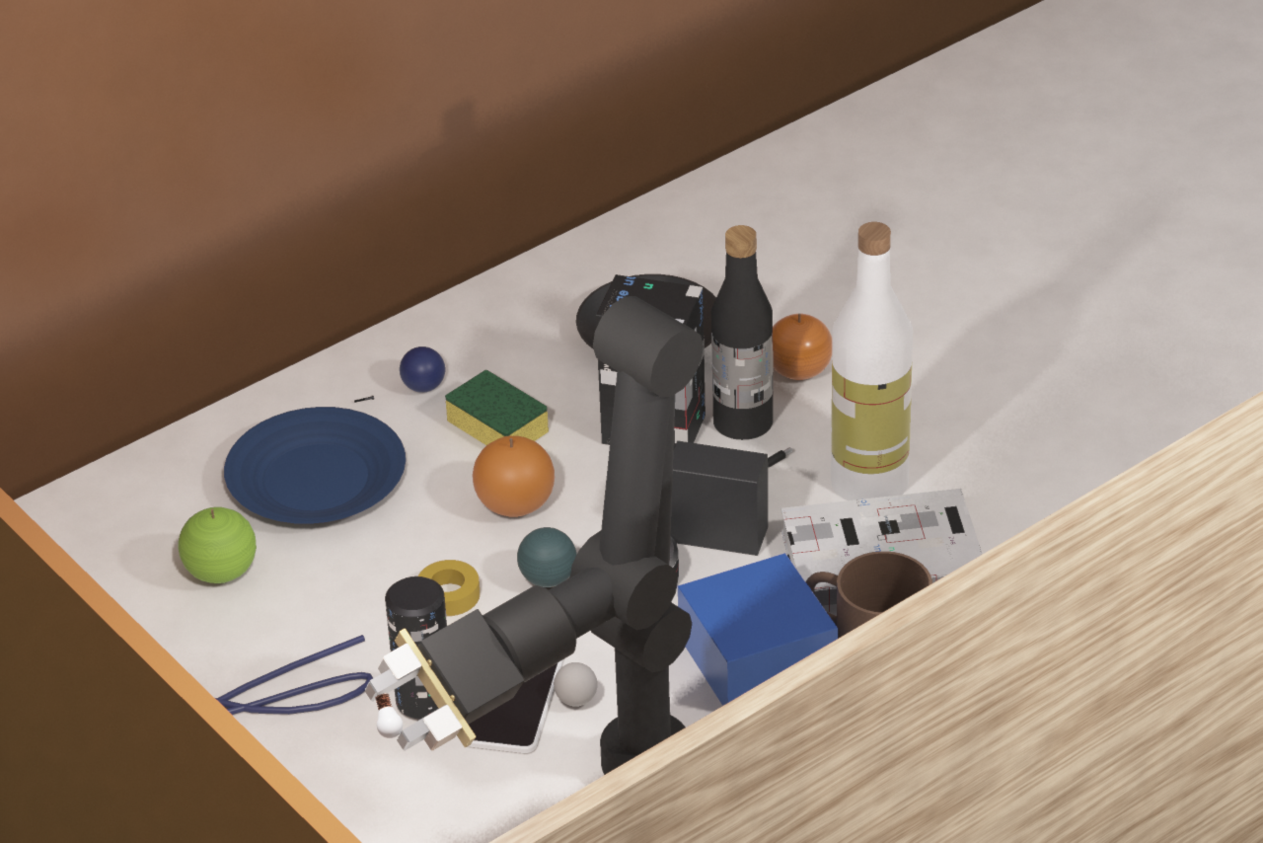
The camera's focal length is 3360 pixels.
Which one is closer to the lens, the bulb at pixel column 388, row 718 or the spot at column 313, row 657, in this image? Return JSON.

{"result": "bulb at pixel column 388, row 718"}

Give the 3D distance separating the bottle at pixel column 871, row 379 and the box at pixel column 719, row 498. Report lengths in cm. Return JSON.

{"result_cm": 18}

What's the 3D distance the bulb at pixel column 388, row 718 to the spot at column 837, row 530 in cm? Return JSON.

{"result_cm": 66}

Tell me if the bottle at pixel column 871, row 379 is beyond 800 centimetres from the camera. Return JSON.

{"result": false}

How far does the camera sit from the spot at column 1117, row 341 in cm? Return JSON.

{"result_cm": 345}

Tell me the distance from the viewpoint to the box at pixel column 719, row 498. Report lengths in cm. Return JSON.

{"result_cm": 317}

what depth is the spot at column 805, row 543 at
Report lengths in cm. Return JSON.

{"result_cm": 317}

